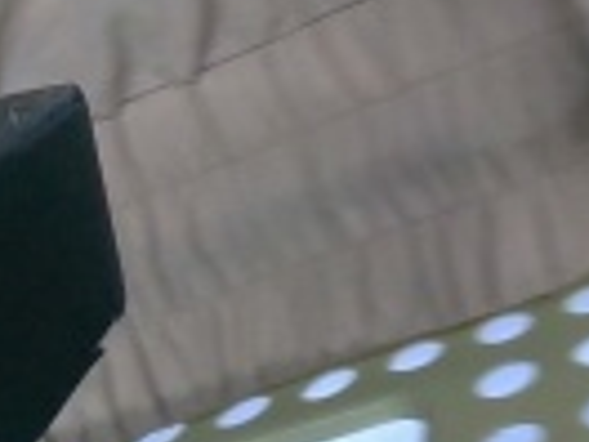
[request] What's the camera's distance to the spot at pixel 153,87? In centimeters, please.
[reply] 18.2
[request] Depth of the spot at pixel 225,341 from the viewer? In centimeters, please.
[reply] 19.4
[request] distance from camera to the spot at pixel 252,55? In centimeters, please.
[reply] 17.7
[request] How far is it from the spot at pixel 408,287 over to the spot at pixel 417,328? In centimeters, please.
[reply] 0.8
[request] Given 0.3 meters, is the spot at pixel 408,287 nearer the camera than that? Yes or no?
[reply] Yes
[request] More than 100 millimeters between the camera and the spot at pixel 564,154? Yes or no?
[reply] Yes
